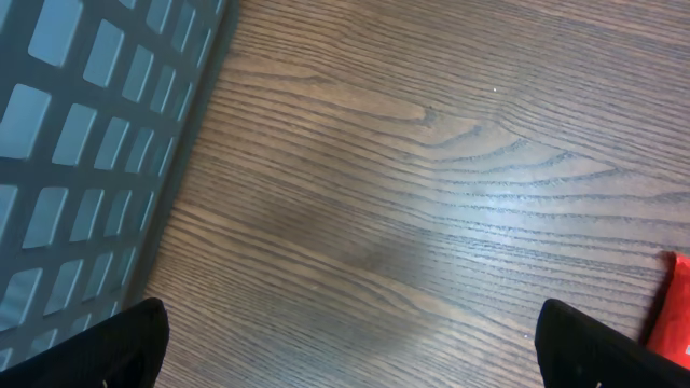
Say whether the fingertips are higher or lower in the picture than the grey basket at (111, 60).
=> lower
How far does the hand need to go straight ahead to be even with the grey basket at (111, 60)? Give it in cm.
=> 9 cm
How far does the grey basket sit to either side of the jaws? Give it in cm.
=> 10 cm to the left
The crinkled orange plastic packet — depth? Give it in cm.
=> 21 cm
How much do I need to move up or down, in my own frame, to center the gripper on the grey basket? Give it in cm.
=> 6 cm up
